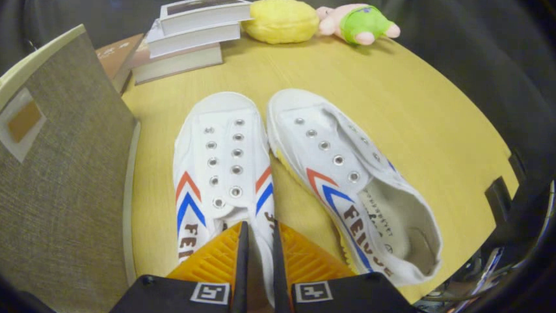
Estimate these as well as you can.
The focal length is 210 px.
**Check: the wooden table @ 427,118 nearer than 5 inches to camera? Write 1 for yes and 0 for no.**
0

**How far into the scene is the spot at pixel 360,121, counting from the camera? Use inches.**
10.2 inches

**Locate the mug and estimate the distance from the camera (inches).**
No mug in this image

**Give me the range from the camera to the yellow plush toy. Use inches.**
12.5 inches

